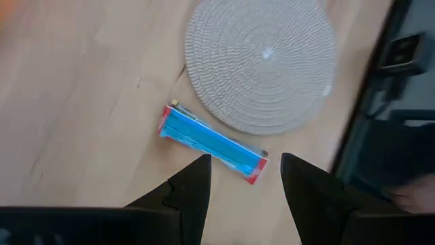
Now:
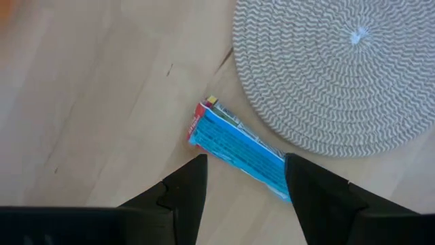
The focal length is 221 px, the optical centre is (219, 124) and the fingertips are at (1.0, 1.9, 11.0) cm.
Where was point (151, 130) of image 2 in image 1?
[127, 129]
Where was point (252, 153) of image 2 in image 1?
[210, 138]
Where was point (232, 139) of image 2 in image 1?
[193, 130]
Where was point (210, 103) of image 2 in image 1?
[173, 105]
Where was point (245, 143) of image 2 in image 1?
[203, 132]
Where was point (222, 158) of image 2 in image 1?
[186, 143]
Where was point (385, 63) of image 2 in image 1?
[286, 70]
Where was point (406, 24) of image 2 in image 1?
[294, 45]
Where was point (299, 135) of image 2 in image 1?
[238, 122]
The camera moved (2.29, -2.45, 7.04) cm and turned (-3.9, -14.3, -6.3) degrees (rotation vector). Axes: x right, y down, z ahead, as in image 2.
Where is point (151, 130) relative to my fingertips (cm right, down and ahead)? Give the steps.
Match in image 1: (127, 129)
Lens distortion: small
Corrected for the turn = (127, 129) rotated by (3.9, 14.3, 6.3) degrees = (187, 108)
Parallax in x = 187 - 151 = 36 px
Pixels from centre = 187 - 219 = -32 px
Depth = (focal length * move right - pixels from centre * move ahead) / parallax = (221 * 2.29 - (-32) * 7.04) / 36 = (506.09 - (-225.28)) / 36 = 731.37 / 36 = 20.3 cm
Right of the camera = (x - centre x) * depth / focal length = (151 - 219) * 20.3 / 221 = -6.2 cm
Down from the camera = (y - centre y) * depth / focal length = (130 - 124) * 20.3 / 221 = 0.6 cm
From the fingertips = (right, down, depth) - fingertips = (-6.2, 0.6, 20.3) - (1.0, 1.9, 11.0) = (-7.2, -1.3, 9.3) cm
Is that point where the fingertips would close? no
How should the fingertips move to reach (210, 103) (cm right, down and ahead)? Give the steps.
Match in image 1: (173, 105)
Lens distortion: small
Corrected for the turn = (173, 105) rotated by (3.9, 14.3, 6.3) degrees = (232, 88)
Parallax in x = 232 - 210 = 22 px
Pixels from centre = 232 - 219 = 13 px
Depth = (focal length * move right - pixels from centre * move ahead) / parallax = (221 * 2.29 - 13 * 7.04) / 22 = (506.09 - 91.52) / 22 = 414.57 / 22 = 18.8 cm
Right of the camera = (x - centre x) * depth / focal length = (210 - 219) * 18.8 / 221 = -0.8 cm
Down from the camera = (y - centre y) * depth / focal length = (103 - 124) * 18.8 / 221 = -1.8 cm
From the fingertips = (right, down, depth) - fingertips = (-0.8, -1.8, 18.8) - (1.0, 1.9, 11.0) = (-1.8, -3.7, 7.8) cm
Is that point where the fingertips would close? no
